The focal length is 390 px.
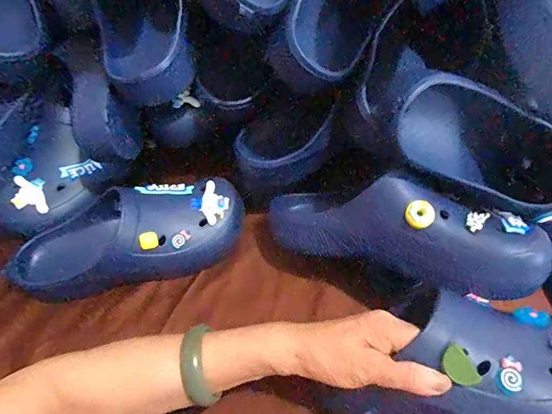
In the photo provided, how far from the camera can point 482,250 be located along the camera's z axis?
319mm

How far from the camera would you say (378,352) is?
0.28 metres

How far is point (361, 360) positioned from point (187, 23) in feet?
1.22

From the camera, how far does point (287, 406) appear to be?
38.4cm

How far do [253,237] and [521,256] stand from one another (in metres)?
0.29

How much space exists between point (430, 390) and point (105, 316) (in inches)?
14.01

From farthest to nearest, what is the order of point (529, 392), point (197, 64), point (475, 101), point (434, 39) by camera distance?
1. point (197, 64)
2. point (434, 39)
3. point (475, 101)
4. point (529, 392)

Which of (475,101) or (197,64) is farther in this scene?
(197,64)

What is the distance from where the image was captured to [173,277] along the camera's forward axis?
468 mm

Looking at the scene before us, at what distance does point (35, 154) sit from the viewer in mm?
507

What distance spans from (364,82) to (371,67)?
17 mm

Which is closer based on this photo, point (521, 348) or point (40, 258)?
point (521, 348)

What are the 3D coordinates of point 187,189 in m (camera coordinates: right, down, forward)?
(-0.107, -0.021, 0.475)

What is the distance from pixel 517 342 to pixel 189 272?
344 millimetres

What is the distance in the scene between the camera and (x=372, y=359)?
0.935 ft

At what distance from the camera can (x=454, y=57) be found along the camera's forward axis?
14.56 inches

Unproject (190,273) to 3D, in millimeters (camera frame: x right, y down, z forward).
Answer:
(-102, 80, 471)

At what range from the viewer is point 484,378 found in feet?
0.88

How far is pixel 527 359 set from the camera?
0.27 meters

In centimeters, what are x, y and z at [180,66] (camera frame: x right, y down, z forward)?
(-10.7, -15.9, 44.4)

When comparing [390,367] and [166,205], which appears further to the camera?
[166,205]

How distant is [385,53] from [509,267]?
0.23 m

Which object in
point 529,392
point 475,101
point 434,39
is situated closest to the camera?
point 529,392
